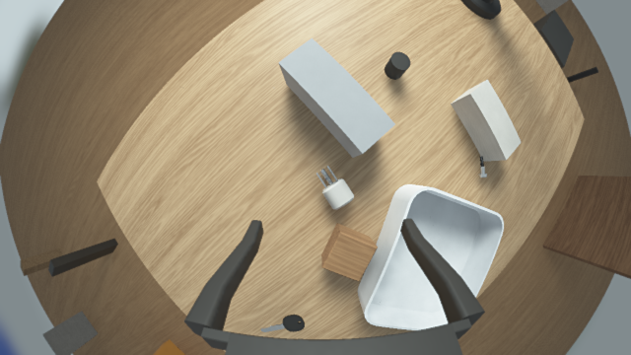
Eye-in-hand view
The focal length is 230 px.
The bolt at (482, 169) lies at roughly 233 mm from the camera.
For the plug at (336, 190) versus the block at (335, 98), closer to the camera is the block.
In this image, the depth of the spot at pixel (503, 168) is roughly 240 mm.
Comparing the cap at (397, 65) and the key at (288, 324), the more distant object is the key.
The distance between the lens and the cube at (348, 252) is 205 mm.
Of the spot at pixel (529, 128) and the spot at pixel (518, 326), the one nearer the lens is the spot at pixel (529, 128).
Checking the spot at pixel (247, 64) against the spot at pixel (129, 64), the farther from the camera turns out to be the spot at pixel (129, 64).
